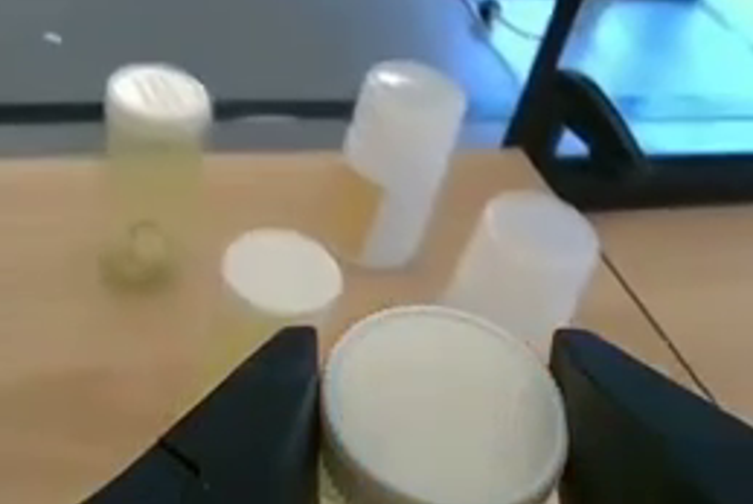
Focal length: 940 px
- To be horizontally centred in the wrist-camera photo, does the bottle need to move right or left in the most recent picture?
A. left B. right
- B.
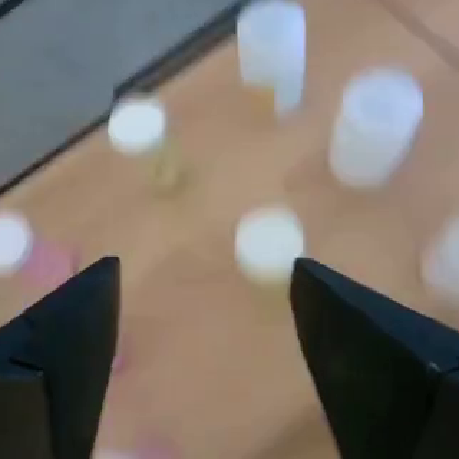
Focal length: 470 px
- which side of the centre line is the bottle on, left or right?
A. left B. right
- B.
